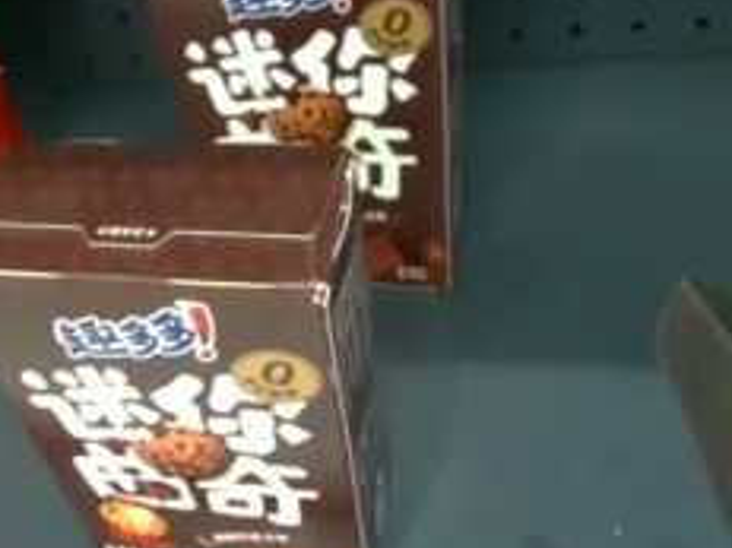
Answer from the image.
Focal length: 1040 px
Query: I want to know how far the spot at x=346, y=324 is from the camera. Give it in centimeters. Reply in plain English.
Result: The depth is 23.1 cm.
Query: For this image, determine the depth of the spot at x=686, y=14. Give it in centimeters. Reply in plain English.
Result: It's roughly 47.0 cm from the lens.
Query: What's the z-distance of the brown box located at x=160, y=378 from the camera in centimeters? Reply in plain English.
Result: Depth: 23.8 cm.
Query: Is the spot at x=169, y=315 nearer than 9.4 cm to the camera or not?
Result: no
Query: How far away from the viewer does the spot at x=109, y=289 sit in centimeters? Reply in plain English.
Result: The spot at x=109, y=289 sits about 21.7 cm away.
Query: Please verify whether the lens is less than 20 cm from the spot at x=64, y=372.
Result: no
